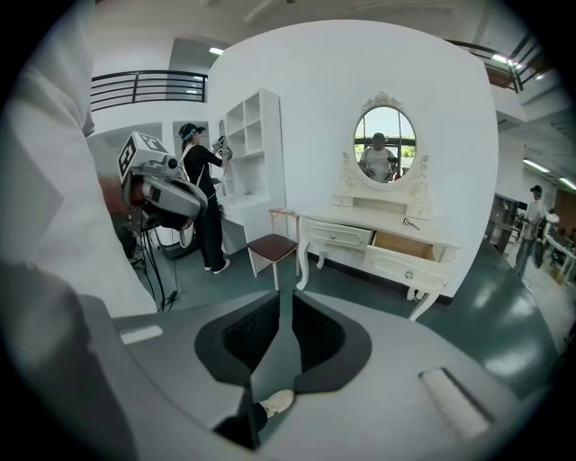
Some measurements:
<question>How far does the surface at (x=401, y=259) lie from the point of view of this shot? Tell me briefly.</question>
<answer>Around 1.5 feet.</answer>
<question>Is it the surface at (x=333, y=239) or the surface at (x=300, y=205) that's closer to the camera? Answer in a sentence.</question>
<answer>That would be the surface at (x=333, y=239).</answer>
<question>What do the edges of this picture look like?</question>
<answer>The corners fade to black and the view is curved, as with a fisheye lens.</answer>
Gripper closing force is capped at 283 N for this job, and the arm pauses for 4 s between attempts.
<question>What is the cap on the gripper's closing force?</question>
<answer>The gripper's closing force is capped at 283 N.</answer>
<question>the surface at (x=256, y=154) vs the drawer located at (x=405, y=246), which is further away
Answer in a sentence.</question>
<answer>That's the surface at (x=256, y=154).</answer>
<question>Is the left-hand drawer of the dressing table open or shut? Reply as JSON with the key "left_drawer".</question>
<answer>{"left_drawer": "shut"}</answer>
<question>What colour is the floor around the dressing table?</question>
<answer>Dark green</answer>
